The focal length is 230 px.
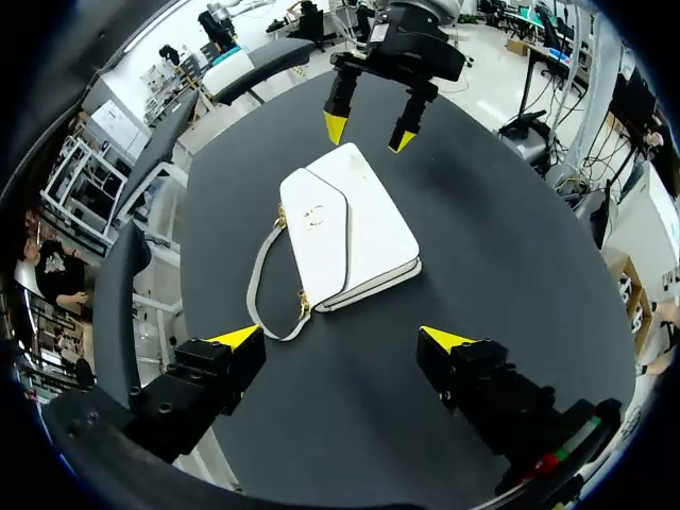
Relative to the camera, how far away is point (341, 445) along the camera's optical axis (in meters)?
0.20

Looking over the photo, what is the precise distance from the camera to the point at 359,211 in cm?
25.0

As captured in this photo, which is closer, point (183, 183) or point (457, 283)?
point (457, 283)

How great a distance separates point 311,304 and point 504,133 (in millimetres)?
1145

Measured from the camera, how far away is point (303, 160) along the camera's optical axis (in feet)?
1.33

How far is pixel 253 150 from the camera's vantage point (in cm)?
48.7

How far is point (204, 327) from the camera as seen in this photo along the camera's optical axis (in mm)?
336

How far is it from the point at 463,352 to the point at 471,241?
0.23m

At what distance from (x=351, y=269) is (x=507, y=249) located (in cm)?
20.8

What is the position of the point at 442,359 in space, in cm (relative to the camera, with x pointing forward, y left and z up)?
(7.8, -4.2, -4.4)

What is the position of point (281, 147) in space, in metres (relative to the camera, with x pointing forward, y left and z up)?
(0.452, 0.131, 0.235)

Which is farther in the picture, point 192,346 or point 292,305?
point 292,305

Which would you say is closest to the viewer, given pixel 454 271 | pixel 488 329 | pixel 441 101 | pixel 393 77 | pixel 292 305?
pixel 393 77

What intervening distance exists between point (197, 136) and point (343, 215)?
4.17m

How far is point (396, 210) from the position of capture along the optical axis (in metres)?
0.24

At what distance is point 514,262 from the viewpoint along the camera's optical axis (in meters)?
0.22

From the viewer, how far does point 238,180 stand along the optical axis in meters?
0.46

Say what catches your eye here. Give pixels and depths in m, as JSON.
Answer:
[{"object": "bag", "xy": [345, 239], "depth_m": 0.242}]
